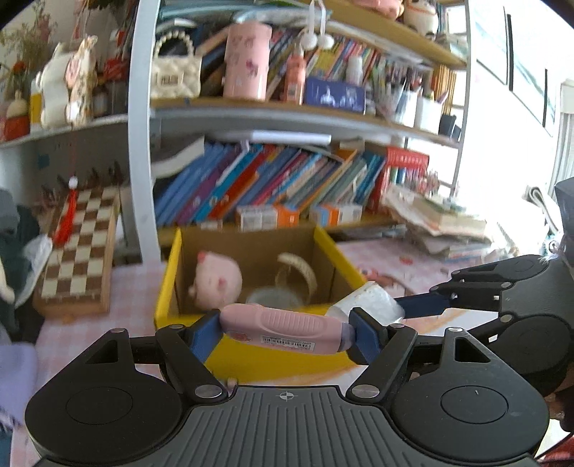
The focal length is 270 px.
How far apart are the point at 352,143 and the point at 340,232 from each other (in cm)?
27.6

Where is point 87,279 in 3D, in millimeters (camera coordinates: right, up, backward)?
(-324, -51, -343)

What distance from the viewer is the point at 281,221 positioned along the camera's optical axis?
0.63 metres

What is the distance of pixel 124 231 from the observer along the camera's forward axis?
1.772 feet

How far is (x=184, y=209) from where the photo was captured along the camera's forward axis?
1.919 ft

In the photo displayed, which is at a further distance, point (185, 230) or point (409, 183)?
point (409, 183)

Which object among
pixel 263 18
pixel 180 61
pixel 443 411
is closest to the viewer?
pixel 443 411

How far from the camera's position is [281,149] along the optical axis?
2.015 ft

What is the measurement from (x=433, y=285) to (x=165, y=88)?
0.68 metres

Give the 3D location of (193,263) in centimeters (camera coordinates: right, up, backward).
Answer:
(-15.8, -2.5, -42.9)

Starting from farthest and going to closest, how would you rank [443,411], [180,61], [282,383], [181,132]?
1. [181,132]
2. [180,61]
3. [282,383]
4. [443,411]

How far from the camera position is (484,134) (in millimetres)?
1097

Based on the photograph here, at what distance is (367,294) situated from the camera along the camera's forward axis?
19.5 centimetres

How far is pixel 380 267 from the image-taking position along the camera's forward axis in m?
0.59

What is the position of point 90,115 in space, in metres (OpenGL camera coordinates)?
(-0.397, 0.266, -0.379)

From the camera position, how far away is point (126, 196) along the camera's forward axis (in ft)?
1.67

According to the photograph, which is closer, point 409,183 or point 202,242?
point 202,242

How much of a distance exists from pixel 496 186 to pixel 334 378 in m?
1.54

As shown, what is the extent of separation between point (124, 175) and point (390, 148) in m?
0.78

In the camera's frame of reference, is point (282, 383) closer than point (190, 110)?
Yes

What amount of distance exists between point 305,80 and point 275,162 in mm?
212

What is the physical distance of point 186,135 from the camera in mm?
673

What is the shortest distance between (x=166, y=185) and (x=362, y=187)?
53.6 cm
